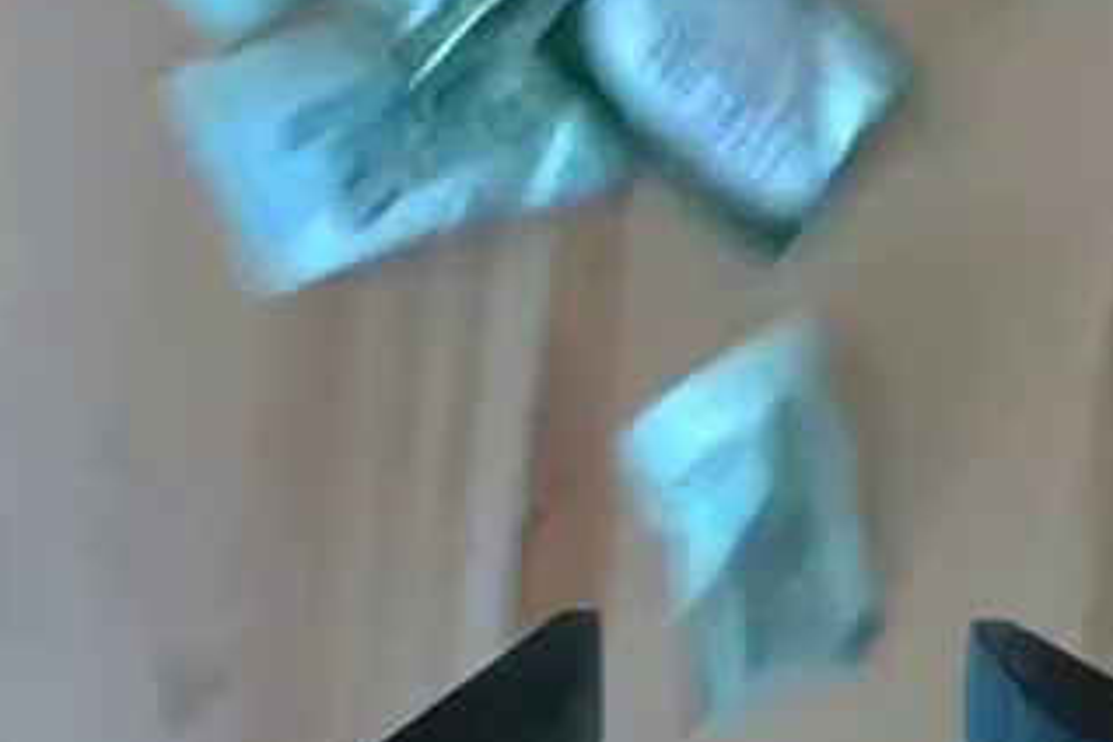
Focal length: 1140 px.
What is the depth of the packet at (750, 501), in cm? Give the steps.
Real span: about 5.7 cm
Opposite edges: (708, 364), (805, 678)
Span in the image = sqrt((805 - 708)^2 + (678 - 364)^2) = 329 px
Distance from the camera = focal length * real span / span in the image = 1140 * 5.7 / 329 = 19.8 cm
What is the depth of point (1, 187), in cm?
16.7
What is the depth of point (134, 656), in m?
0.185
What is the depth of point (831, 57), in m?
0.171
